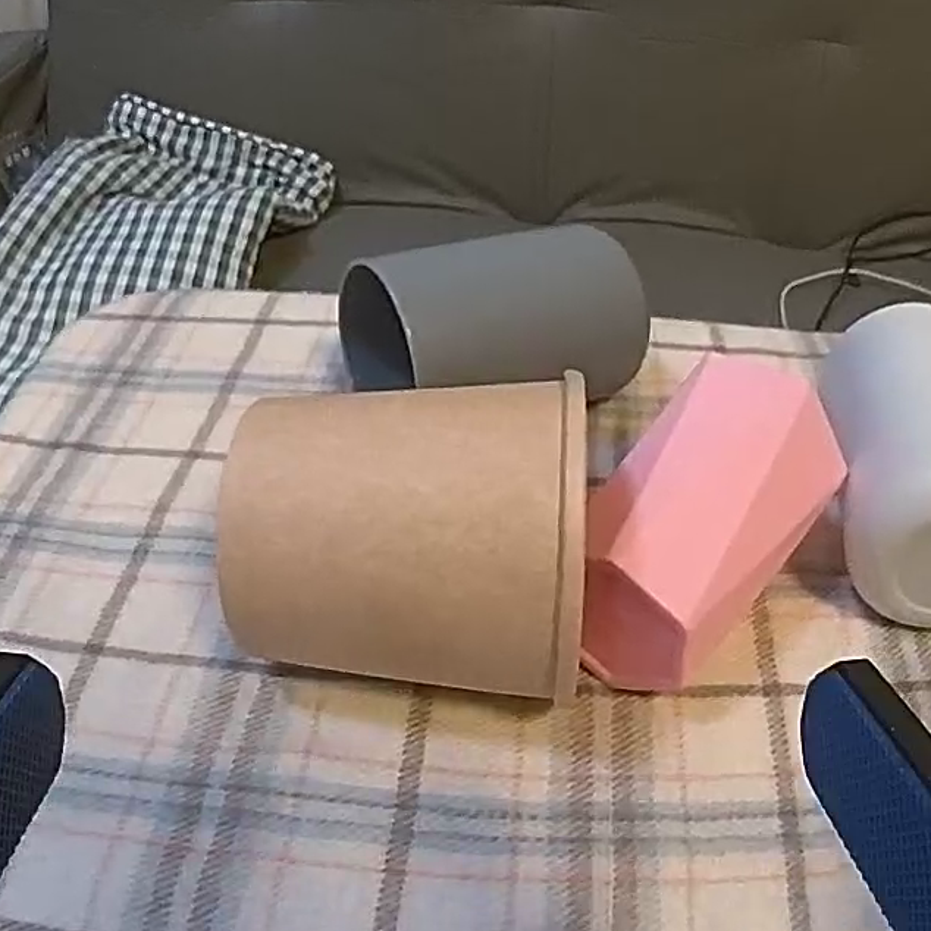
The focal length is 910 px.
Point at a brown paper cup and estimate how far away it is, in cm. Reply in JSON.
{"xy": [406, 542], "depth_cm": 20.6}
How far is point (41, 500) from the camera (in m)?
0.304
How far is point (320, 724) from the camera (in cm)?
23.8
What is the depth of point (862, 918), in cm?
18.6
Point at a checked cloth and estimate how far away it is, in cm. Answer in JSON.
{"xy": [82, 270], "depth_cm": 73.8}
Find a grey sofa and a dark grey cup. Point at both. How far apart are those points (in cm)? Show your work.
Grey sofa: pixel (538, 50), depth ≈ 88.9 cm
Dark grey cup: pixel (494, 307), depth ≈ 30.2 cm
Offset in the image plane ≈ 35.0 cm
Depth offset = 88.9 − 30.2 = 58.7 cm
Total distance = √(offset in the image plane² + depth offset²) = √(35.0² + 58.7²) = 68.3 cm
